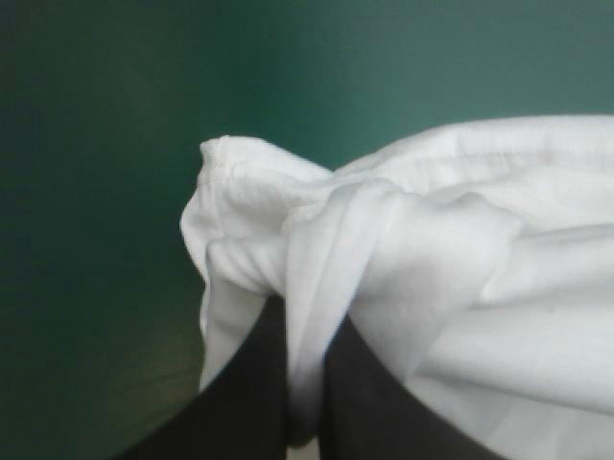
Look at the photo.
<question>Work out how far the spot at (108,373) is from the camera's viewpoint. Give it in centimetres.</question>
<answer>21cm</answer>
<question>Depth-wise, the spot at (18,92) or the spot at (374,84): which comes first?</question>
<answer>the spot at (374,84)</answer>
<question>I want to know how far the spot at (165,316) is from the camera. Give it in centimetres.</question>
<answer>21cm</answer>
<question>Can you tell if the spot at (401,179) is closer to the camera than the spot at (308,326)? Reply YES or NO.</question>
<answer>NO</answer>
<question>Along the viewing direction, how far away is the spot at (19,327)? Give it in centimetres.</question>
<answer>22cm</answer>
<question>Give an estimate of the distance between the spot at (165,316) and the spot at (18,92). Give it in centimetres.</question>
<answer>13cm</answer>
